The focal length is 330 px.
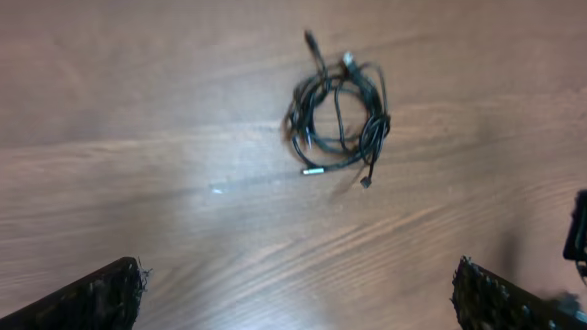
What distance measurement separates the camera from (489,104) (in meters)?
0.557

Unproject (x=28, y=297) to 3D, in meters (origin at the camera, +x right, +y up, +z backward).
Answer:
(-0.275, -0.138, -0.342)

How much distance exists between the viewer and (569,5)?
643 mm

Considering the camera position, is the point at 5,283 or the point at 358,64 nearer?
the point at 5,283

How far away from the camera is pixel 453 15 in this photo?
543mm

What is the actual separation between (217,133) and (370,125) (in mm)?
217

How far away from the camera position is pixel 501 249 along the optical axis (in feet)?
1.791

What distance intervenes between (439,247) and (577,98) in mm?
450

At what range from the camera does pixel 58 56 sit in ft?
1.187

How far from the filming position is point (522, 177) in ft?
1.874

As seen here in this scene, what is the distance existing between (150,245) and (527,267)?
2.016ft

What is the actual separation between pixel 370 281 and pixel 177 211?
0.930 ft

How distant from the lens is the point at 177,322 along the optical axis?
38.4 centimetres

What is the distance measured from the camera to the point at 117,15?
1.255 ft

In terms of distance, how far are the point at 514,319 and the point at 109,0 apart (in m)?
0.467

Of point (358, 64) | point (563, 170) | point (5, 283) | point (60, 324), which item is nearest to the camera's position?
point (60, 324)

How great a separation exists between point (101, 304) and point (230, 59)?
0.384m

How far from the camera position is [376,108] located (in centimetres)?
47.7

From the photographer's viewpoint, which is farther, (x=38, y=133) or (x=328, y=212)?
(x=328, y=212)

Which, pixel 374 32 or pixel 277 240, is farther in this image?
pixel 374 32

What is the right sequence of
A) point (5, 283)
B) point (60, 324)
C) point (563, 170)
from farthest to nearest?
point (563, 170), point (5, 283), point (60, 324)

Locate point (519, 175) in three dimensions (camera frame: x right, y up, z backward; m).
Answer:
(0.406, -0.019, -0.570)

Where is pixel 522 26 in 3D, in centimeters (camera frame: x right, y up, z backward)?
(43.3, 26.2, -59.6)
